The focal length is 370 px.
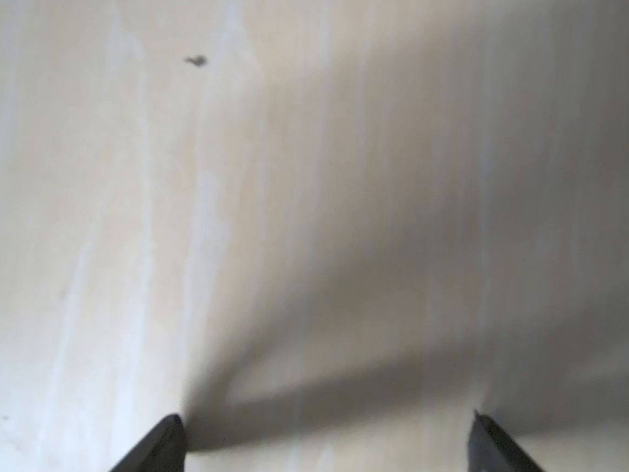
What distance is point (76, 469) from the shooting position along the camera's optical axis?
106 mm

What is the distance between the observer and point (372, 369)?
3.85 inches

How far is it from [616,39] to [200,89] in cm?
10.4

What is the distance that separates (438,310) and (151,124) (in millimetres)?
87

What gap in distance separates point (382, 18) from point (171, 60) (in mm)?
54

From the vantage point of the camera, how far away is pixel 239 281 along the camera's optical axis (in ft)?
0.321

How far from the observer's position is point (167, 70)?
94 millimetres

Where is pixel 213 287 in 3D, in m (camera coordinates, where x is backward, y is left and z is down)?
(-0.099, 0.027, 0.012)

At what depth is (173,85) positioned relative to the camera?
9.4cm

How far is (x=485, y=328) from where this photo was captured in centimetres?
9.4

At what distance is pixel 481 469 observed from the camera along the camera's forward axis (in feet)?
0.285

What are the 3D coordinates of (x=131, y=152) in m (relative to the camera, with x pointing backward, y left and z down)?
(-0.097, 0.047, -0.020)

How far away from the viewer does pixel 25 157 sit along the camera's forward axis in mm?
99

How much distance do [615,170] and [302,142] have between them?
0.261ft

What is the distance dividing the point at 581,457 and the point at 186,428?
10.6 cm

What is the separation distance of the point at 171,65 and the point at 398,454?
113mm

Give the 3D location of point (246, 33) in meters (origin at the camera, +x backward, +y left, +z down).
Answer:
(-0.092, 0.017, -0.047)

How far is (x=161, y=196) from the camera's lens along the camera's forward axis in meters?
0.097
